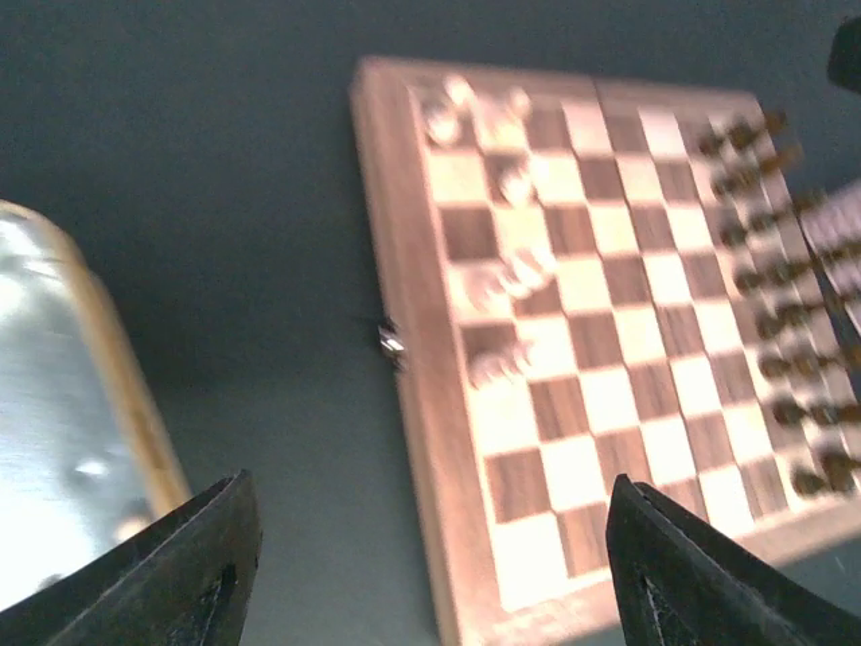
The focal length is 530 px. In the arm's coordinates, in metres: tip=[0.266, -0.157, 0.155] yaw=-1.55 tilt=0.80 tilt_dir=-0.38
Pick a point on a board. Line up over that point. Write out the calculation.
Board: at (650, 390)
Where the gripper would land: (310, 488)
Error right in the picture ≈ 0.168 m
Error up in the picture ≈ 0.049 m
Picture right, in the arm's axes = (cos(yaw), sin(yaw)) = (cos(-1.55), sin(-1.55)) = (0.021, -1.000)
Picture up, in the arm's axes = (-sin(yaw), cos(yaw)) = (1.000, 0.021)
Move = error right × picture right + error up × picture up = 0.168 × (0.021, -1.000) + 0.049 × (1.000, 0.021) = (0.053, -0.167) m
Target = tip + move = (0.266, -0.157) + (0.053, -0.167) = (0.319, -0.324) m
Distance to move = √(0.053² + (-0.167)²) = 0.175 m
Already lined up (within 0.02 m)? 0.175 ≥ 0.02, so no
